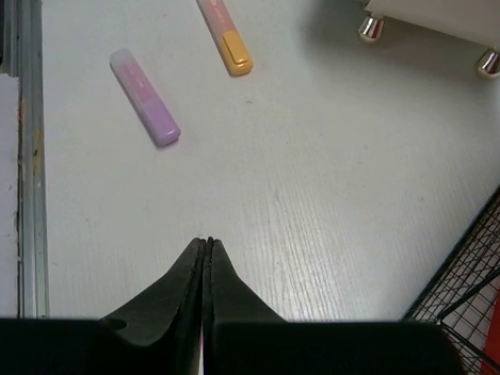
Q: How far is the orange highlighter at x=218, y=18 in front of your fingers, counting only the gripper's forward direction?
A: 34.7 centimetres
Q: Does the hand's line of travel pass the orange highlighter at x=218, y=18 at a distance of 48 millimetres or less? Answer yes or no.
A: no
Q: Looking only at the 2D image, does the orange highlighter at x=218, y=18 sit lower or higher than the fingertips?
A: higher
